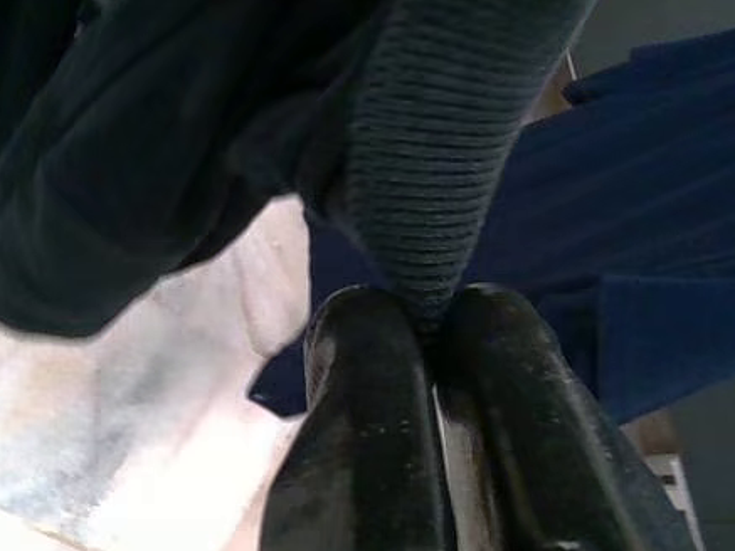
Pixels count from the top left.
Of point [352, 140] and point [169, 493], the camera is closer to point [352, 140].
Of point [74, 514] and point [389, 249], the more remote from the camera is point [74, 514].
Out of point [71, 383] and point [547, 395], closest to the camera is point [547, 395].
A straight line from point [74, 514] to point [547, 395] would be 74 cm long.
